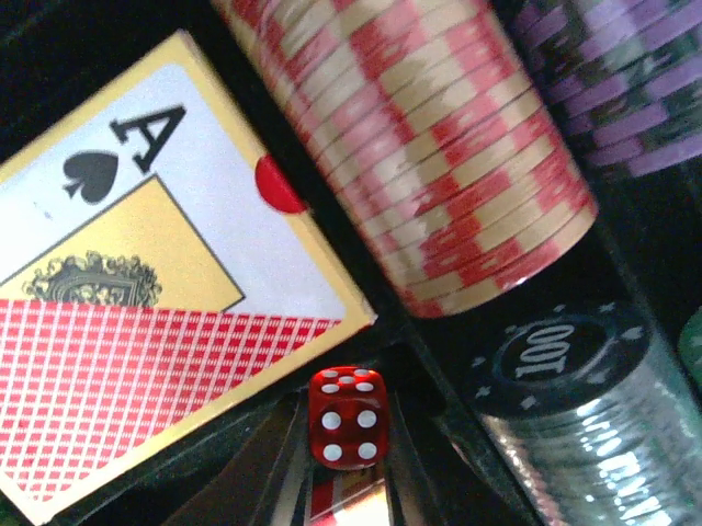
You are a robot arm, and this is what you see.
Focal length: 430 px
How much distance separates the camera from point x=307, y=446, in inches? Leave out the unit.
3.5
Estimate how far from the lens point x=402, y=441 is. Use inches. Leave out the unit.
2.9
i need the depth for point x=235, y=321
Use inches. Leave out the unit.
3.4
Out of point x=582, y=456 and point x=386, y=504, which one is the farther away?
point x=386, y=504
Which is nearest the camera out of point x=274, y=455 and point x=676, y=276?
point x=274, y=455
